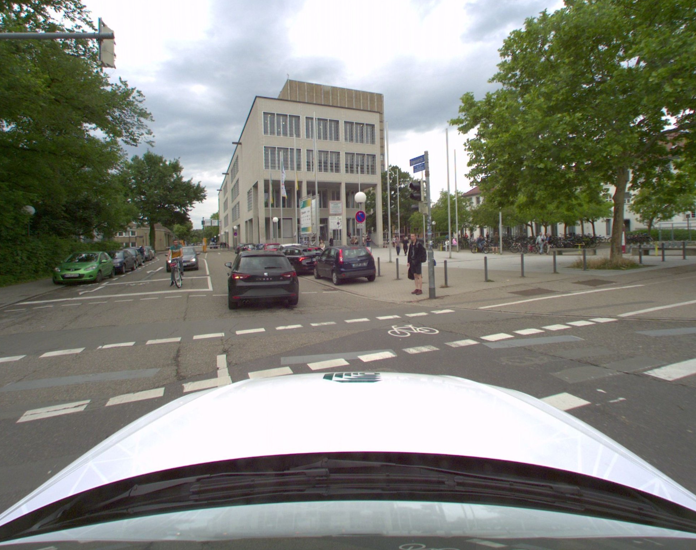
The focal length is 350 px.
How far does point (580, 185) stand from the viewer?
51.0ft

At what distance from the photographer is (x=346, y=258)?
12.9 metres

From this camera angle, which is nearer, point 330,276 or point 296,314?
point 296,314

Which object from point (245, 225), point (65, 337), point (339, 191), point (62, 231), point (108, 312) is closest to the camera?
point (65, 337)

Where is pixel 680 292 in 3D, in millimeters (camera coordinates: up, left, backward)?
(-417, -8634, -9147)

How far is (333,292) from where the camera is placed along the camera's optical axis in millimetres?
11656

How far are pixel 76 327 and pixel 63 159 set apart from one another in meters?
16.6

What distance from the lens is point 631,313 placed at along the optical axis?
7.18m

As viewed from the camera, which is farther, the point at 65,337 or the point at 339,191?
the point at 339,191

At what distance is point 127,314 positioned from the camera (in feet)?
27.3

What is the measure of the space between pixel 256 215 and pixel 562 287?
42100 mm

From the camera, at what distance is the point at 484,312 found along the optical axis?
756 centimetres

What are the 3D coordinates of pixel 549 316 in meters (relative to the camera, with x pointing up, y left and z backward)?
(-0.79, -4.00, -7.03)

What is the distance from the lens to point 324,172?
44.7 metres

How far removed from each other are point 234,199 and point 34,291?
60701 millimetres

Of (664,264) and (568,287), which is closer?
(568,287)

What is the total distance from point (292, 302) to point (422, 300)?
3.35m

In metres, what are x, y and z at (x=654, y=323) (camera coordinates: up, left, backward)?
(-0.83, -5.44, -6.28)

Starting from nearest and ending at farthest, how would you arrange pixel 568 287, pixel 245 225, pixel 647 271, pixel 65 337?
1. pixel 65 337
2. pixel 568 287
3. pixel 647 271
4. pixel 245 225

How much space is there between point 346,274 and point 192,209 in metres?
61.5

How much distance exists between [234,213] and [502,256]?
57.8 metres

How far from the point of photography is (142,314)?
8276mm

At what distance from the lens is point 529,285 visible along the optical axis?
1055cm
